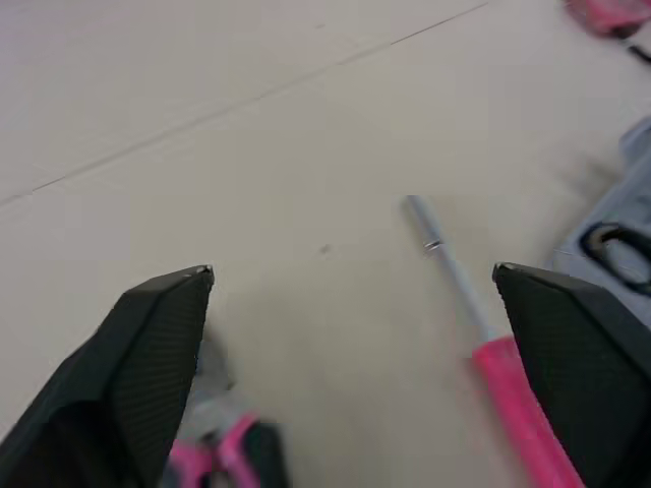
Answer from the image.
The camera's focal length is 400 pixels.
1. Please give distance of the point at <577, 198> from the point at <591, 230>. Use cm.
2.9 centimeters
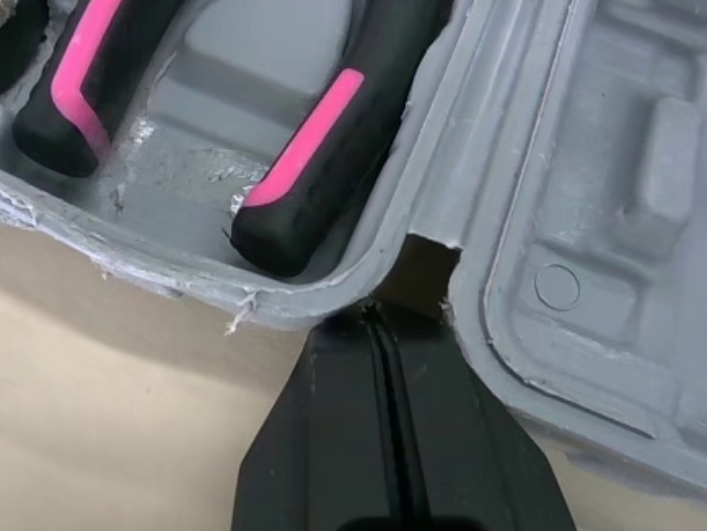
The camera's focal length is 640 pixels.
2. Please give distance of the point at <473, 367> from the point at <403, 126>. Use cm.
3.9 centimeters
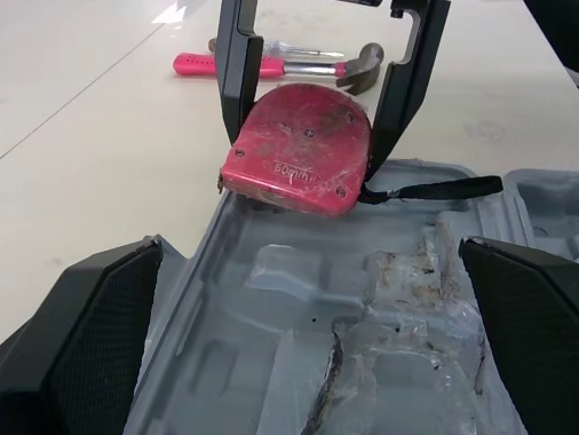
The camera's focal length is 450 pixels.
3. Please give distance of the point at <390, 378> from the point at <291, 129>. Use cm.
10.8 centimeters
